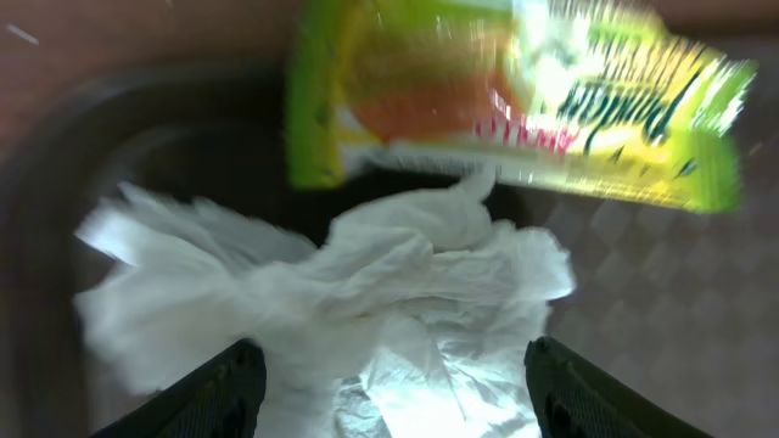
Input: If the image were flipped so that up becomes down, which side of the green-yellow snack wrapper would the white tissue be on, left or right?
Output: Left
Input: Would nudging the green-yellow snack wrapper rightward in the camera's view give it more room from the white tissue?
Output: Yes
